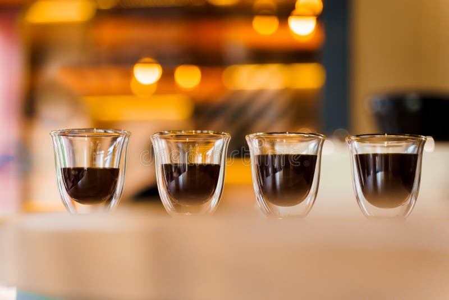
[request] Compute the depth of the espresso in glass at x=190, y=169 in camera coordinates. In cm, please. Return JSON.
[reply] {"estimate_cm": 63.6}
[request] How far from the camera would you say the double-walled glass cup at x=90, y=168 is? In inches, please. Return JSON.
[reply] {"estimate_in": 25.4}
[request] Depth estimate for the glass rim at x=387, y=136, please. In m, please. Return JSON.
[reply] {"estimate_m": 0.611}
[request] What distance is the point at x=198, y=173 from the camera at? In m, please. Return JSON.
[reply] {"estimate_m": 0.636}
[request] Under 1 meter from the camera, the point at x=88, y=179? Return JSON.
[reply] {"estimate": true}
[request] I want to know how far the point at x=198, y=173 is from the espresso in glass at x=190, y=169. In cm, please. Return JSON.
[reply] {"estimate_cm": 0.7}
